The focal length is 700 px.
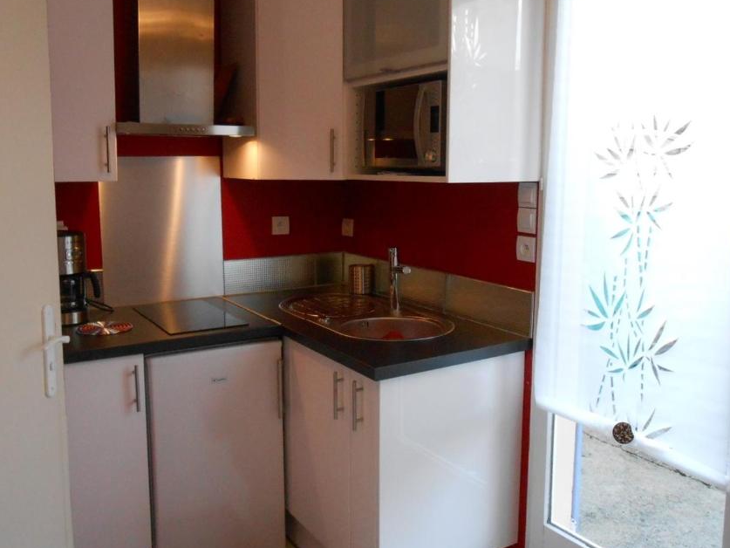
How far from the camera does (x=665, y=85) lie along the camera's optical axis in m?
1.84

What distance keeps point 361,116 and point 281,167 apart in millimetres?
360

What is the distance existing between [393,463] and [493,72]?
4.00ft

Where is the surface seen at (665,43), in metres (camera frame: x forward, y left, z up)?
(1.84, -0.78, 0.60)

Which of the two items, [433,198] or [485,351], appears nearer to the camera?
[485,351]

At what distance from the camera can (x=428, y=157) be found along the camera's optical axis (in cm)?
220

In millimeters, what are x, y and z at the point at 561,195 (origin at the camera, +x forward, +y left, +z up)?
(2167, -602, 244)

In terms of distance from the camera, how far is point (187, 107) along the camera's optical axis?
2.59 metres

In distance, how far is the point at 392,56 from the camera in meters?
2.28

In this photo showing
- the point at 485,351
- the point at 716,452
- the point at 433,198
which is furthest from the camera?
the point at 433,198

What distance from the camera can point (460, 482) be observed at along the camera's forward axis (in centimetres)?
231

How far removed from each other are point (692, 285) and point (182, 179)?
196 cm

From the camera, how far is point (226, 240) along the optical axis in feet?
9.98

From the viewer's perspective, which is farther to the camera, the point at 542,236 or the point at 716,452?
the point at 542,236

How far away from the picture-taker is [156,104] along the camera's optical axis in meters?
2.53

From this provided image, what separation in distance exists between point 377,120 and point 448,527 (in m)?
1.41

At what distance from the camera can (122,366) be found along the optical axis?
2237 millimetres

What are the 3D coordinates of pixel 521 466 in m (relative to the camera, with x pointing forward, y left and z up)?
(2.45, -0.54, -0.66)

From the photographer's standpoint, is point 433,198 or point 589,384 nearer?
point 589,384

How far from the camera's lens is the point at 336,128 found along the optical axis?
2599mm

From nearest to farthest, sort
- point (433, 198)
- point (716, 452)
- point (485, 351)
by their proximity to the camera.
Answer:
point (716, 452), point (485, 351), point (433, 198)

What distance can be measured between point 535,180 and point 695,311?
2.15ft

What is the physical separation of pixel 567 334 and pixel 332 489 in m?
0.92
